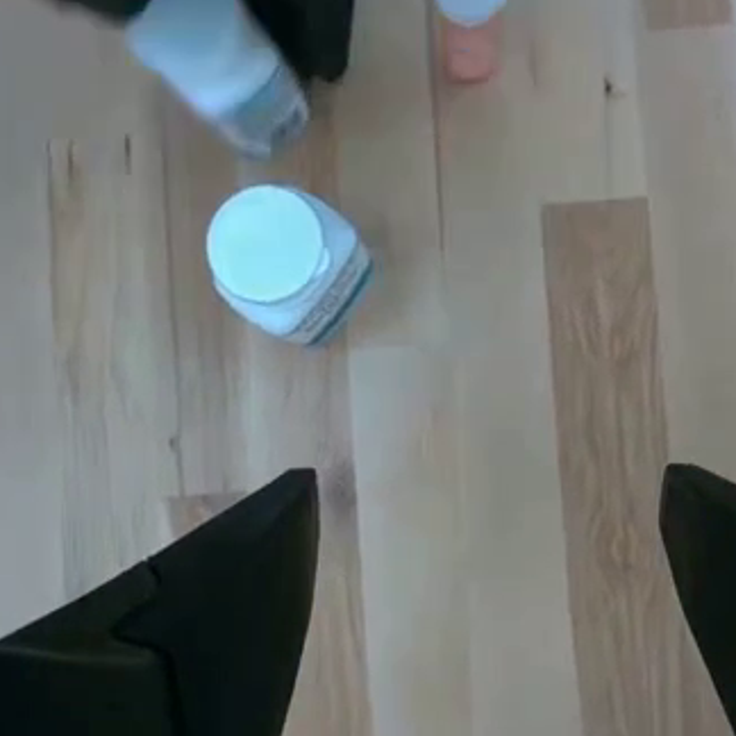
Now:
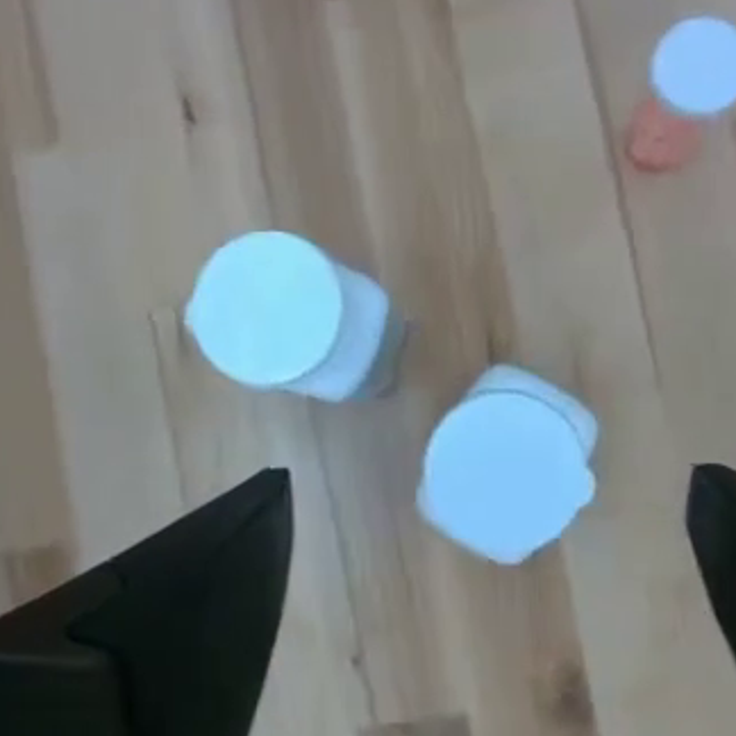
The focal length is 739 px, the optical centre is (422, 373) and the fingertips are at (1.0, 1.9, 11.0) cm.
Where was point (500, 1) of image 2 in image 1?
out of view
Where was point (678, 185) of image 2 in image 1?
[479, 95]
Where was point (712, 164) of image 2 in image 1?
[507, 83]
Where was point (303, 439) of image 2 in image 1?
[158, 264]
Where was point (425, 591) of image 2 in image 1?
[237, 392]
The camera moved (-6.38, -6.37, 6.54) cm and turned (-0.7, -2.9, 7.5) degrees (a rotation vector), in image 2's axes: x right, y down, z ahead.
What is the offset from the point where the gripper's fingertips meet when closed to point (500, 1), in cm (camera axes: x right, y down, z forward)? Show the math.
Match in image 1: out of view, so can't triangulate
Depth by eye ≈ 26.4 cm
Right of the camera = (x - centre x) * depth / focal length = (500 - 422) * 26.4 / 739 = 2.8 cm
Down from the camera = (y - centre y) * depth / focal length = (1 - 373) * 26.4 / 739 = -13.3 cm
Offset = (right, down, depth) - fingertips = (2.8, -13.3, 26.4) - (1.0, 1.9, 11.0) = (1.8, -15.2, 15.4) cm
Would the fingertips close on that exact spot? no
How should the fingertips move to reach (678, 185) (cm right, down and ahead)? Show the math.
Match in image 1: (479, 95)
Lens distortion: small
Without the rotation = (479, 95) rotated by (0.7, 2.9, -7.5) degrees = (479, 76)
Shift in x = 479 - 678 = -199 px
Pixels from centre = 479 - 422 = 57 px
Depth = (focal length * move right - pixels from centre * move ahead) / shift = (739 * (-6.38) - 57 * 6.54) / (-199) = (-4714.82 - 372.78) / (-199) = -5087.6 / (-199) = 25.6 cm
Right of the camera = (x - centre x) * depth / focal length = (678 - 422) * 25.6 / 739 = 8.9 cm
Down from the camera = (y - centre y) * depth / focal length = (185 - 373) * 25.6 / 739 = -6.5 cm
Offset = (right, down, depth) - fingertips = (8.9, -6.5, 25.6) - (1.0, 1.9, 11.0) = (7.9, -8.4, 14.6) cm
Would the fingertips close on that exact spot? no
